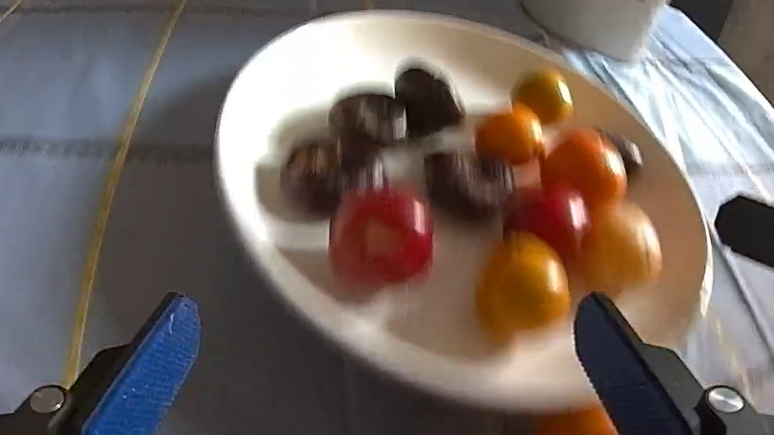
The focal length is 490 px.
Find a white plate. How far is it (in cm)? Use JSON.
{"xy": [421, 333], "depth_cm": 18.0}
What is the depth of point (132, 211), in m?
0.207
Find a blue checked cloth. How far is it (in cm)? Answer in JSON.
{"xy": [0, 189], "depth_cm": 19.4}
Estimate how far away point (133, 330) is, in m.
0.167
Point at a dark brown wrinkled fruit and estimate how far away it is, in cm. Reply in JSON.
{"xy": [470, 185], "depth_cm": 22.2}
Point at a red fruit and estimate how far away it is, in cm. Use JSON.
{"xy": [381, 232], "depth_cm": 17.2}
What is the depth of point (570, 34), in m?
0.433
